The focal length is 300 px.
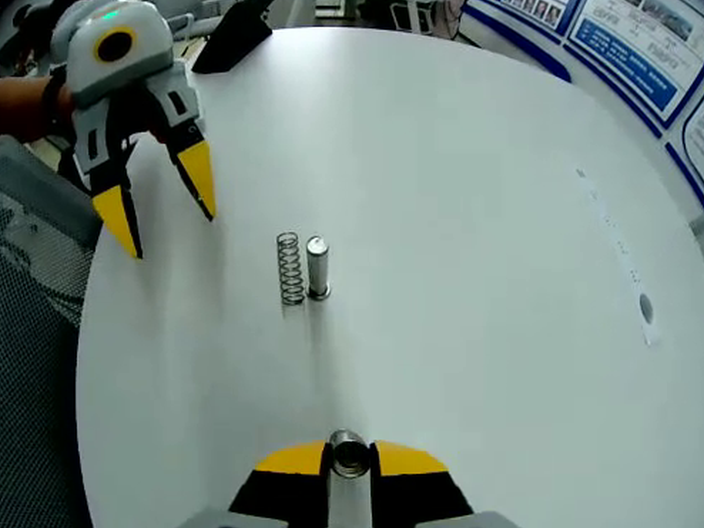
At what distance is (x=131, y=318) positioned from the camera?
17.9cm

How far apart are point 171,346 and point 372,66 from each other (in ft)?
1.498

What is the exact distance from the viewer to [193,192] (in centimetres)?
15.5

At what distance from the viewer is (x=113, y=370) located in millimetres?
157

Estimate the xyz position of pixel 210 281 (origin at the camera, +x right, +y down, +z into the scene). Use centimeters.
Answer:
(-10.2, 1.0, 19.9)

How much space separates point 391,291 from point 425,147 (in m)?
0.175

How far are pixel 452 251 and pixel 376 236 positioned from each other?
61 mm

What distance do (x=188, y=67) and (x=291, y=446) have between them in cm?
58.2

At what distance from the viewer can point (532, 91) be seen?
46.7 cm

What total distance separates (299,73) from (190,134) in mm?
290

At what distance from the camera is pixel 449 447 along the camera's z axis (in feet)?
0.516

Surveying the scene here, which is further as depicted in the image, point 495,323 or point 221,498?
point 495,323

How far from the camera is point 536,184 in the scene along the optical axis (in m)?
0.295

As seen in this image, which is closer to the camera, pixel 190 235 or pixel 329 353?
pixel 329 353

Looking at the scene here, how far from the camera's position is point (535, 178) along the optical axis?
0.985 feet

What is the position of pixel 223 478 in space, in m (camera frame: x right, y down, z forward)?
(-0.079, 0.127, 0.135)

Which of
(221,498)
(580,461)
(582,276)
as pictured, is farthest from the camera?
(582,276)

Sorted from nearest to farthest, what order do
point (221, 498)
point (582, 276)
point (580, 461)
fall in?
point (221, 498) < point (580, 461) < point (582, 276)

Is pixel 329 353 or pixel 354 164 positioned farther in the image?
pixel 354 164

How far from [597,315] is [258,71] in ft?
1.728

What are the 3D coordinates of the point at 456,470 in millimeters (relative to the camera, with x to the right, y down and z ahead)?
(68, 129, 149)

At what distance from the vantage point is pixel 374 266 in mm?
216

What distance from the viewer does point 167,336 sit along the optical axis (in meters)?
0.176
